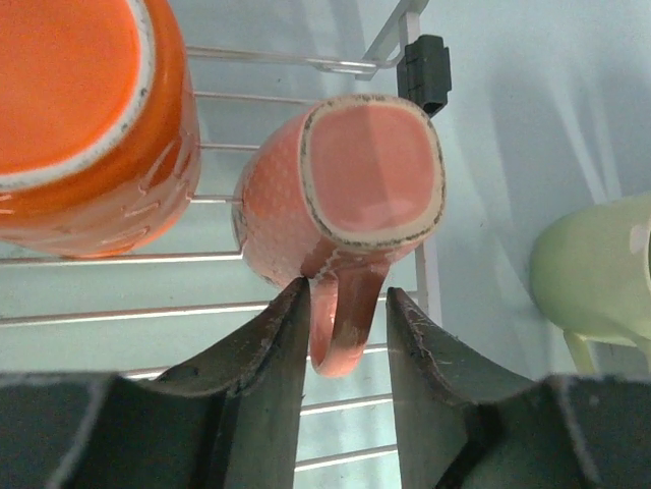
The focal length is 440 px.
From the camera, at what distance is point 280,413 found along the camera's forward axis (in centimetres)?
9.0

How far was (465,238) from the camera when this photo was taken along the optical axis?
0.273m

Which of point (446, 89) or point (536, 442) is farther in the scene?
point (446, 89)

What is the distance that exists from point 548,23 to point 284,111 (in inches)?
8.57

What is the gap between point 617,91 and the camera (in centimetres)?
32.5

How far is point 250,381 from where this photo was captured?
0.240 ft

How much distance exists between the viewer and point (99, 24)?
4.23 inches

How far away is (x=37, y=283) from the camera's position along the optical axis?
21.1cm

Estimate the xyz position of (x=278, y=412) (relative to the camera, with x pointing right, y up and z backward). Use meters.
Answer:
(-0.009, -0.034, -0.088)

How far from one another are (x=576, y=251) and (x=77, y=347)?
26.6cm

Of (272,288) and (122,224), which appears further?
(272,288)

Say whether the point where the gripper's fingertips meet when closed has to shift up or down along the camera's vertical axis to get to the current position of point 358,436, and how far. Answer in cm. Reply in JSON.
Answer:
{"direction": "down", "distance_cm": 8.8}

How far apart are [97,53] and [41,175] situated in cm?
3.2

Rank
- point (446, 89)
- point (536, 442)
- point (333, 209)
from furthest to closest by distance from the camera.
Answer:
point (446, 89)
point (333, 209)
point (536, 442)

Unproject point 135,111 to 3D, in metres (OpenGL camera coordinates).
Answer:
(-0.045, 0.032, -0.106)

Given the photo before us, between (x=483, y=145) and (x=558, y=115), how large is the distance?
72 mm

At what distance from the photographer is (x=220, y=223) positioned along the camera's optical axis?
0.773 ft

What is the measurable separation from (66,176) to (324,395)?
177 millimetres

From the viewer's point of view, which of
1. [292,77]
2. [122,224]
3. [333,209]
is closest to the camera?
[333,209]

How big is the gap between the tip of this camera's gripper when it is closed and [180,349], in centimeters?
11.4

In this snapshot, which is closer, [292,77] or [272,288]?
[272,288]

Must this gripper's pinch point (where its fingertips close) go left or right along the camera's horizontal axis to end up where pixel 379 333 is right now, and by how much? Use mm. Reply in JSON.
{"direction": "right", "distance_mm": 25}

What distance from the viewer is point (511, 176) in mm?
288

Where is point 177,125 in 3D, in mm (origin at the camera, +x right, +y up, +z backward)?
(-39, 32, -119)

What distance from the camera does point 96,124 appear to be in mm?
105

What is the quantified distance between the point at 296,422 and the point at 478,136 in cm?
23.5

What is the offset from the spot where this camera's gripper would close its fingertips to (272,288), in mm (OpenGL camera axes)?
(-36, -5, -87)
